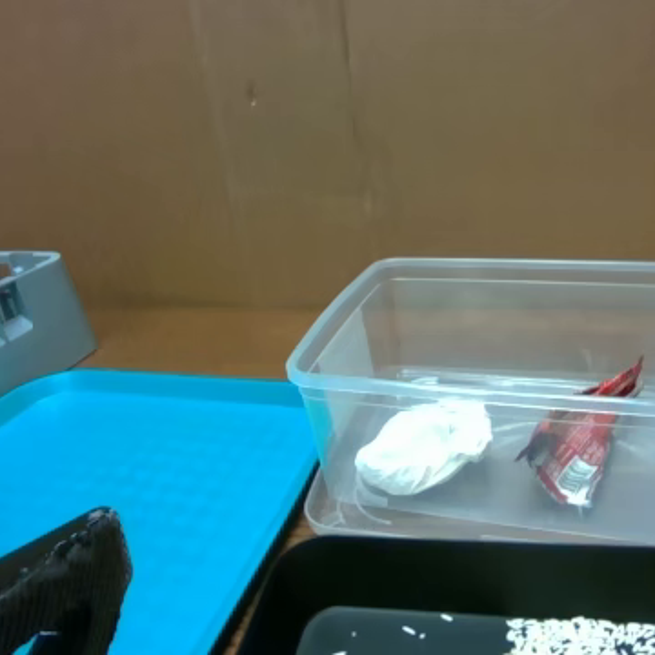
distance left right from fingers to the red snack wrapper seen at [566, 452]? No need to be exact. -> Right: 8cm.
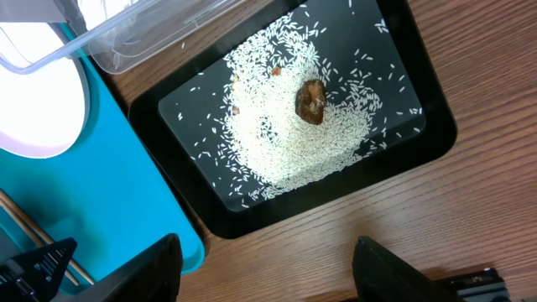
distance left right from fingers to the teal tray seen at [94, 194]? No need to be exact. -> Left: 24cm.
